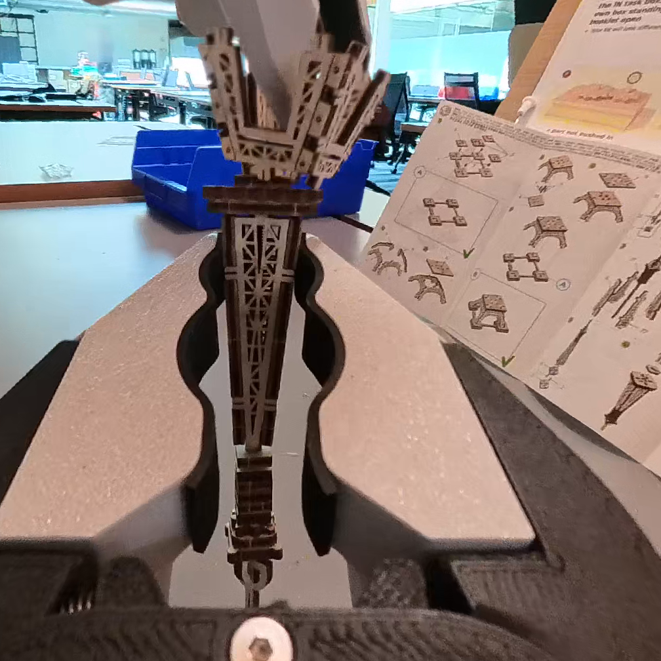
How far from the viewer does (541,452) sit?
81mm

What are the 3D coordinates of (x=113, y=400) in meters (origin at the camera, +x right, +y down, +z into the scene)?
(-0.034, 0.010, 0.079)

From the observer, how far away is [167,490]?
0.224ft

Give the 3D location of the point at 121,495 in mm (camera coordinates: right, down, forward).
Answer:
(-27, 21, 67)

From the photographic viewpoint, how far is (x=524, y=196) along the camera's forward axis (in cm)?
40.6

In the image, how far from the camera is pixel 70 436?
73mm

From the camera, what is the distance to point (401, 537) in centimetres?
6.9

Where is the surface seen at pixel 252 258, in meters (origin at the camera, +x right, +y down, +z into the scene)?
(-0.020, -0.017, 0.121)

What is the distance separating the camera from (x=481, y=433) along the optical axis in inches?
3.23

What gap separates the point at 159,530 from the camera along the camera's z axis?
6.9 centimetres

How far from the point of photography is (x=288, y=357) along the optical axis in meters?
0.365

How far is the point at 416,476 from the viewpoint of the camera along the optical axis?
2.94 inches
